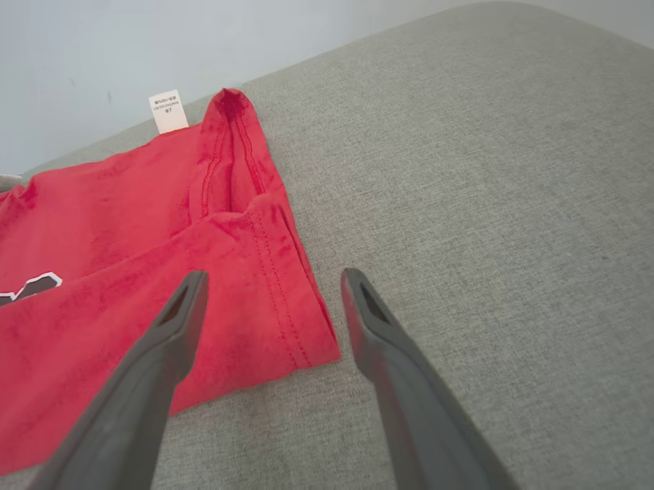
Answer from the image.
3D dist the surface at (388, 283) to the garment at (249, 299): 6.3 cm
the surface at (388, 283) depth: 15.5 cm
farther target (the surface at (505, 230), the surface at (310, 114)): The surface at (310, 114)
the garment at (249, 299) depth estimate: 14.5 cm
the surface at (489, 273) camera range: 15.2 cm
closer: the surface at (185, 148) or the surface at (644, 289): The surface at (644, 289)
